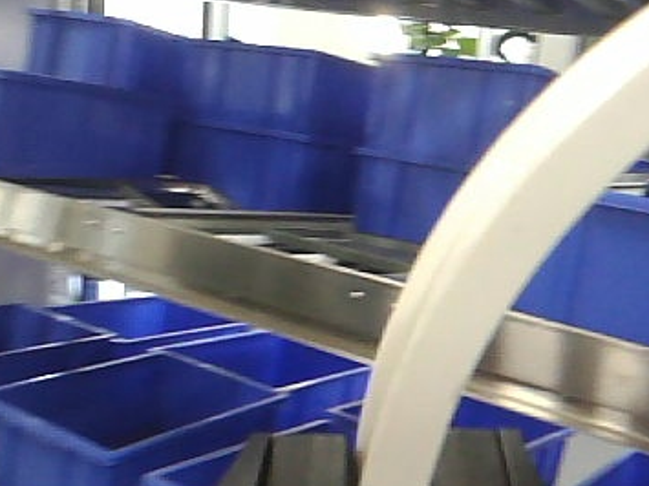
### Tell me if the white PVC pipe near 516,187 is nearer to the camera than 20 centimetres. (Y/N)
Y

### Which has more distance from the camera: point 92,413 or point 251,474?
point 92,413

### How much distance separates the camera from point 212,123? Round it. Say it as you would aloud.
one hundred eighty centimetres

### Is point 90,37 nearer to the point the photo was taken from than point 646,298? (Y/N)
N

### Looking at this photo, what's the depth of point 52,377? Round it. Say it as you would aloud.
one hundred seventy-four centimetres

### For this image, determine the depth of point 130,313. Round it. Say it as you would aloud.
two hundred forty-three centimetres

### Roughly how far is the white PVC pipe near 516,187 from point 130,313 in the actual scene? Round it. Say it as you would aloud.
two hundred forty-one centimetres

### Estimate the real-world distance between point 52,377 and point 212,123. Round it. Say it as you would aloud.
fifty-seven centimetres

